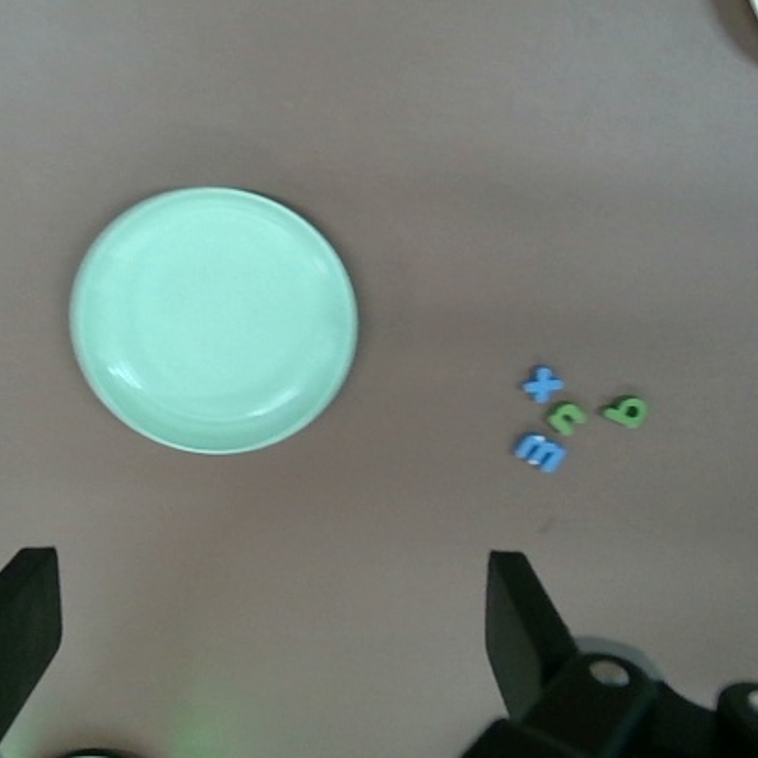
I need the width of the green plate. (Unit: centimetres) A rough figure will do. Say it as you would aloud. Answer: Twenty centimetres
